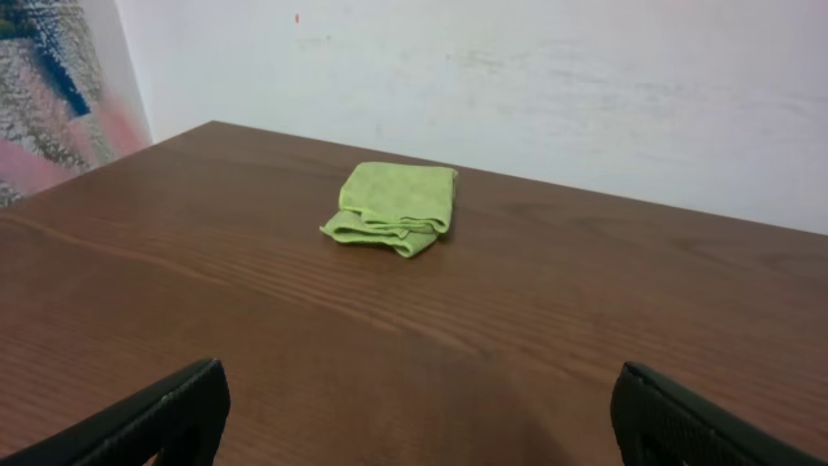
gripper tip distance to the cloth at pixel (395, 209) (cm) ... 35.3
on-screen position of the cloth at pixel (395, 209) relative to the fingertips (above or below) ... above
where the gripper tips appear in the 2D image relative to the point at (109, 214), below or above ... below
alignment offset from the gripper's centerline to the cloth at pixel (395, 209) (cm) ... 2.2 left, 9.9 down
